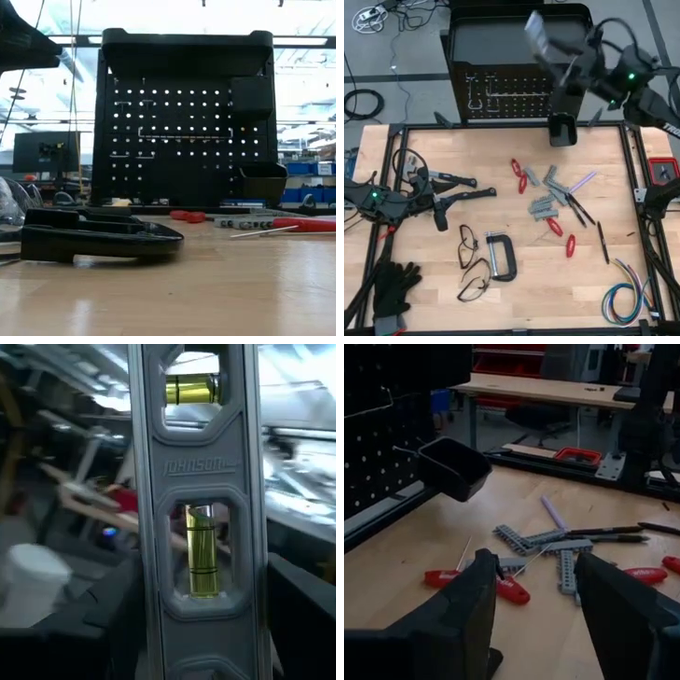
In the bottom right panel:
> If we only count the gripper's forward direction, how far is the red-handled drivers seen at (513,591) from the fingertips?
Approximately 0.229 meters
